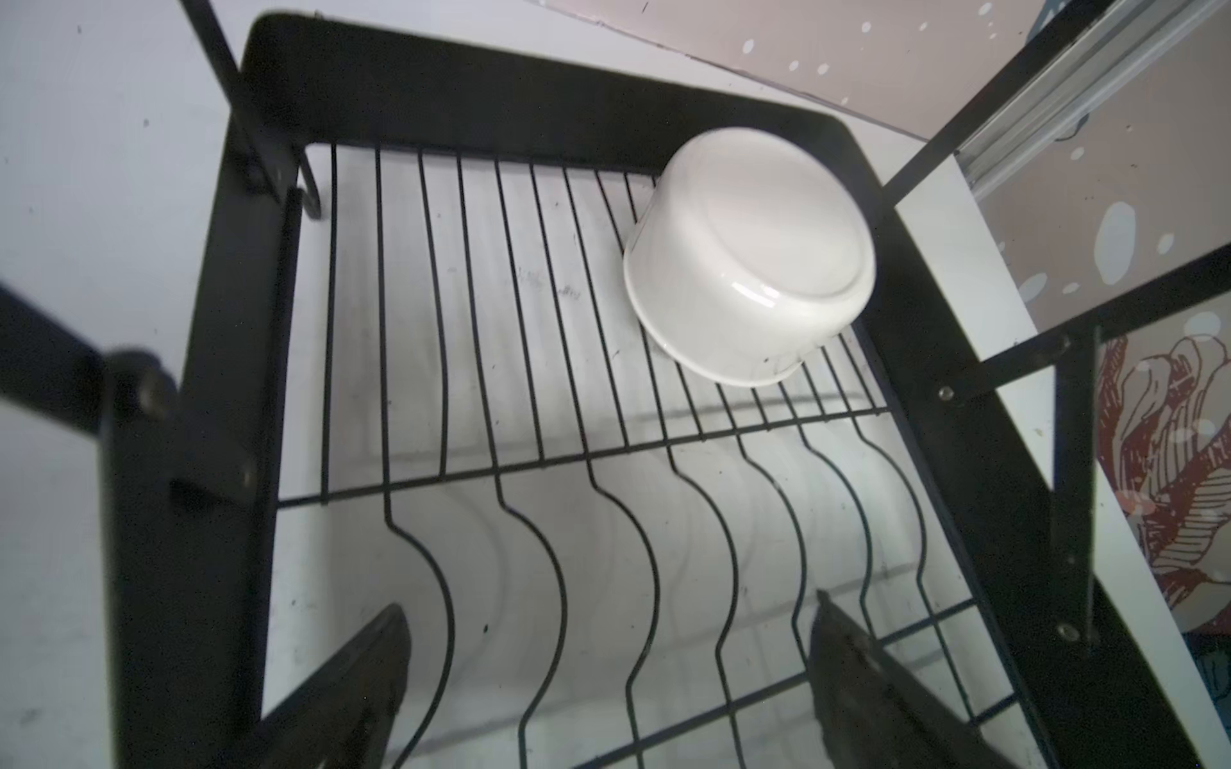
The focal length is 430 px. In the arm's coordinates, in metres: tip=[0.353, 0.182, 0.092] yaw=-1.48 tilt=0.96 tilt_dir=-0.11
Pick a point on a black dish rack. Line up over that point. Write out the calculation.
Black dish rack: at (331, 84)
Spot straight below the gripper: (548, 620)
Error right in the picture ~ -0.115 m
Error up in the picture ~ 0.195 m
Picture right, in the arm's axes = (cos(yaw), sin(yaw)) = (cos(-1.48), sin(-1.48)) = (0.091, -0.996)
Picture up, in the arm's axes = (-sin(yaw), cos(yaw)) = (0.996, 0.091)
Move = error right * picture right + error up * picture up = -0.115 * (0.091, -0.996) + 0.195 * (0.996, 0.091) = (0.184, 0.132) m
Goal = tip + move = (0.353, 0.182) + (0.184, 0.132) = (0.537, 0.314) m
Distance to move = sqrt(0.184**2 + 0.132**2) = 0.226 m
Lined up before moving (within 0.02 m)? 0.226 >= 0.02, so no
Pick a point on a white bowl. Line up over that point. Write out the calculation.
White bowl: at (750, 263)
Spot straight below the gripper: (548, 620)
Error right in the picture ~ 0.060 m
Error up in the picture ~ 0.117 m
Picture right, in the arm's axes = (cos(yaw), sin(yaw)) = (cos(-1.48), sin(-1.48)) = (0.091, -0.996)
Picture up, in the arm's axes = (-sin(yaw), cos(yaw)) = (0.996, 0.091)
Move = error right * picture right + error up * picture up = 0.060 * (0.091, -0.996) + 0.117 * (0.996, 0.091) = (0.122, -0.049) m
Goal = tip + move = (0.353, 0.182) + (0.122, -0.049) = (0.475, 0.133) m
Distance to move = sqrt(0.122**2 + (-0.049)**2) = 0.131 m
Lined up before moving (within 0.02 m)? 0.131 >= 0.02, so no
